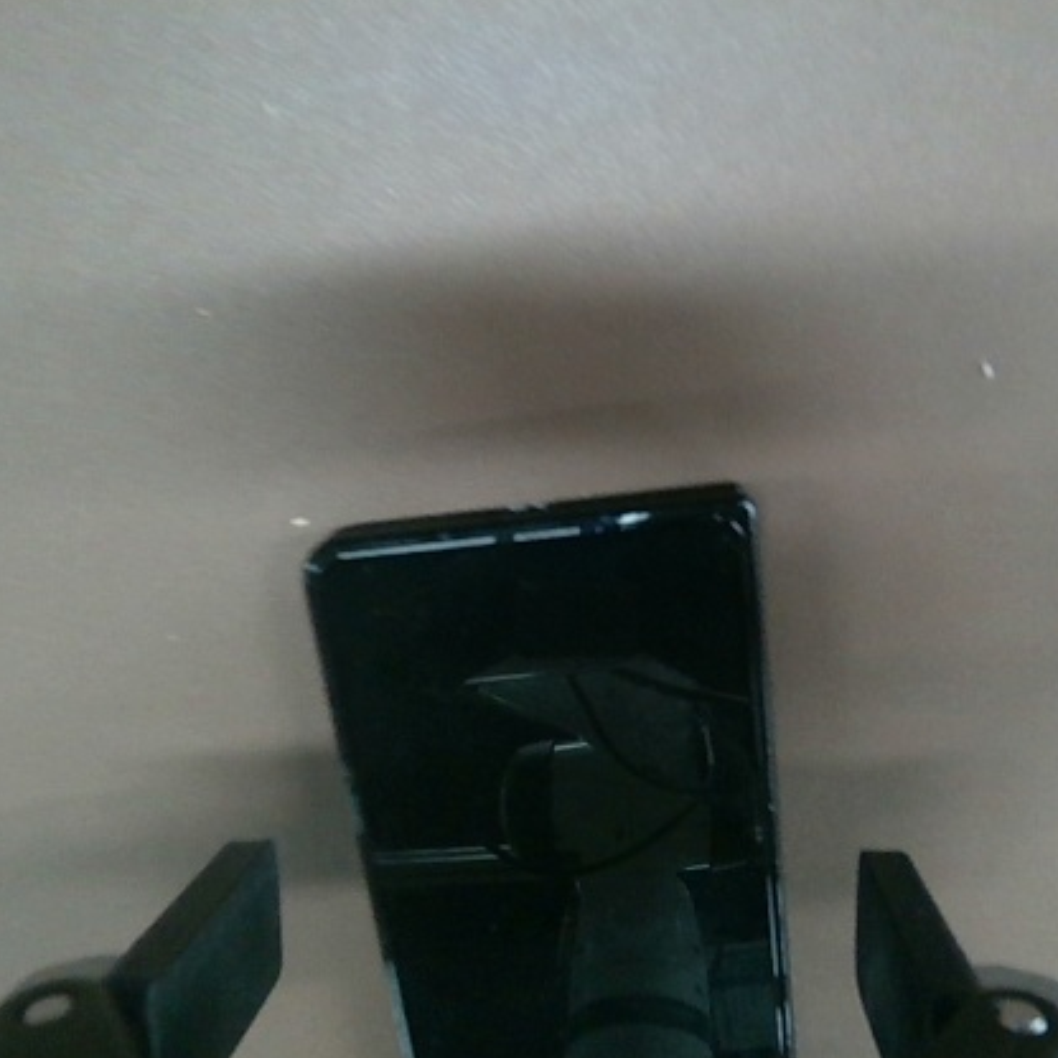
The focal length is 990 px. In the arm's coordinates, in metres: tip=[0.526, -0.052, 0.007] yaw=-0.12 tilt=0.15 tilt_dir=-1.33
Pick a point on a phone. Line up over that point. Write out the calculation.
Phone: pixel (545, 718)
Spot straight below the gripper: (577, 864)
Offset right in the picture ≈ -0.004 m
Offset up in the picture ≈ 0.027 m
Picture right, in the arm's axes = (cos(yaw), sin(yaw)) = (cos(-0.12), sin(-0.12)) = (0.993, -0.120)
Picture up, in the arm's axes = (-sin(yaw), cos(yaw)) = (0.120, 0.993)
Move = offset right × picture right + offset up × picture up = -0.004 × (0.993, -0.120) + 0.027 × (0.120, 0.993) = (-0.001, 0.027) m
Goal = tip + move = (0.526, -0.052) + (-0.001, 0.027) = (0.525, -0.025) m
Distance to move = √((-0.001)² + 0.027²) = 0.027 m
Already lined up (within 0.02 m)? 0.027 ≥ 0.02, so no
